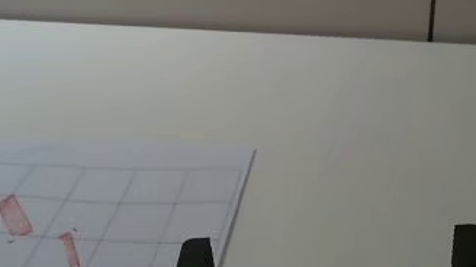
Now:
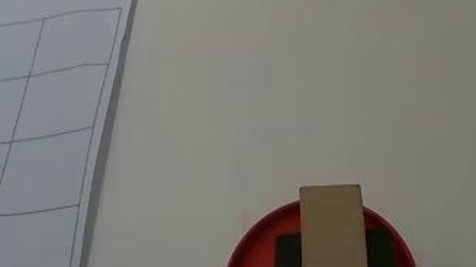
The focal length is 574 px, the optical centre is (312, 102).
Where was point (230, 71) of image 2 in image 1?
[310, 219]
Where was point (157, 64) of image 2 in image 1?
[262, 208]
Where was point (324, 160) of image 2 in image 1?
out of view
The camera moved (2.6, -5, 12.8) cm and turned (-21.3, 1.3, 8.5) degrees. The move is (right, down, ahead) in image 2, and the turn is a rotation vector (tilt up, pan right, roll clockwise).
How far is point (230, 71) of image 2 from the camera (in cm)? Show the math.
Match in image 1: (310, 219)
Lens distortion: small
Corrected for the turn = (310, 219) rotated by (21.3, -1.3, -8.5) degrees = (298, 4)
Disparity in x = 298 - 230 = 68 px
Pixels from centre = 298 - 312 = -14 px
Depth = (focal length * move right - pixels from centre * move ahead) / disparity = (574 * 2.6 - (-14) * 12.8) / 68 = (1492.4 - (-179.2)) / 68 = 1671.6 / 68 = 24.6 cm
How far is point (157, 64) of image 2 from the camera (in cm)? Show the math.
Match in image 1: (262, 208)
Lens distortion: small
Corrected for the turn = (262, 208) rotated by (21.3, -1.3, -8.5) degrees = (249, 0)
Disparity in x = 249 - 157 = 92 px
Pixels from centre = 249 - 312 = -63 px
Depth = (focal length * move right - pixels from centre * move ahead) / disparity = (574 * 2.6 - (-63) * 12.8) / 92 = (1492.4 - (-806.4)) / 92 = 2298.8 / 92 = 25.0 cm
